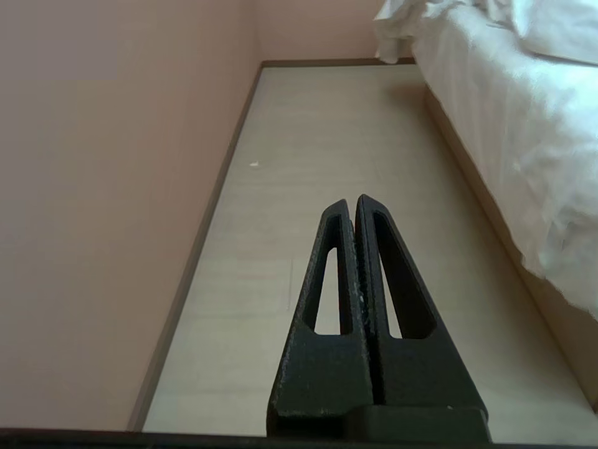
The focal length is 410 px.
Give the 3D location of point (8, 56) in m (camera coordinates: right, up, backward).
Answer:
(-0.330, 0.191, -0.478)

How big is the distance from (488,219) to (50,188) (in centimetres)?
111.5

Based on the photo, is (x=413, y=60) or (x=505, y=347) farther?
(x=413, y=60)

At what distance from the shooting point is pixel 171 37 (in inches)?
38.83

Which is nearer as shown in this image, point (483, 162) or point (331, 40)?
point (483, 162)

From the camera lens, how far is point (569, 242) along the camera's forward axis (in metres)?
0.52

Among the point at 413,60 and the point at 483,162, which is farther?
the point at 413,60

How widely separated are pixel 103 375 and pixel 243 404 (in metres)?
0.27

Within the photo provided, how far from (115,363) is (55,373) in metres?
0.16

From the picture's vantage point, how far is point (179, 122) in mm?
1027

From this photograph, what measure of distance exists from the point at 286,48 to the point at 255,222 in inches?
62.51

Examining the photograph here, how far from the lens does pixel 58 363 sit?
0.55 m

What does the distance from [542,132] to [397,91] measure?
153.8cm

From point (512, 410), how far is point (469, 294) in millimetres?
297

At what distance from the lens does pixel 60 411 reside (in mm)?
553

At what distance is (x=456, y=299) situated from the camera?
97.2 cm

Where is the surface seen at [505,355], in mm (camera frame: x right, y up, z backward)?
(442, -279, -842)

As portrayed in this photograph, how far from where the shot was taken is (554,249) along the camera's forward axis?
1.790 feet

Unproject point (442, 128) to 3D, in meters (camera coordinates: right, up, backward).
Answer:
(0.588, 0.391, -1.640)

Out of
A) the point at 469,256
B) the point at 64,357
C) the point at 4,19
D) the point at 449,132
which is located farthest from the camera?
the point at 449,132

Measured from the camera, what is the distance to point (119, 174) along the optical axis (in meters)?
0.72

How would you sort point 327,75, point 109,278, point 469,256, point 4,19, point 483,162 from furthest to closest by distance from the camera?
point 327,75
point 469,256
point 483,162
point 109,278
point 4,19

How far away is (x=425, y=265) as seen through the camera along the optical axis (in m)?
1.07
